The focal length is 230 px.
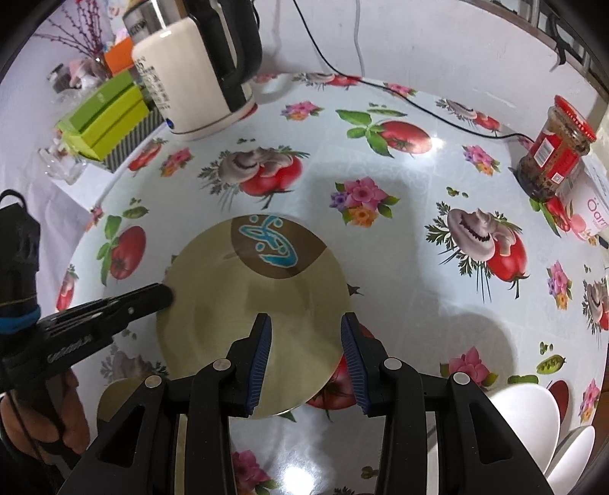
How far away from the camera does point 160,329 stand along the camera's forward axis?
15.2 centimetres

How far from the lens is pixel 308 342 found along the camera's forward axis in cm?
14.0

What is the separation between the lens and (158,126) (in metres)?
0.337

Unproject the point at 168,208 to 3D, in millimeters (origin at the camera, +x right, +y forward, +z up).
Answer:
(-151, 226, 56)

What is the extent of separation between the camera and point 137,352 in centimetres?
16.5

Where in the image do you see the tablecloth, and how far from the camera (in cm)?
[400,266], 16.8 cm

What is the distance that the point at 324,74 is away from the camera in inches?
12.38

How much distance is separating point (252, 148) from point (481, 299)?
277mm

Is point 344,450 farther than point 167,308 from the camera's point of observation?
No

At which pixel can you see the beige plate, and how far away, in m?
(259, 304), 0.160 m

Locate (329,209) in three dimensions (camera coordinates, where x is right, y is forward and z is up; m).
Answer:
(0.022, 0.197, 0.042)

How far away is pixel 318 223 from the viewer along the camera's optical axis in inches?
7.57

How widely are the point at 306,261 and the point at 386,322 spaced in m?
0.071

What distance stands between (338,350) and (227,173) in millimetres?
208

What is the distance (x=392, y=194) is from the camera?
19.6 cm

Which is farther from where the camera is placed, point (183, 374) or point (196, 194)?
point (196, 194)

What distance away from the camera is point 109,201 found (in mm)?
259

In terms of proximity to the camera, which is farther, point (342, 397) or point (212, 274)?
point (212, 274)

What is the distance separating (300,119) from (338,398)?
0.981 feet
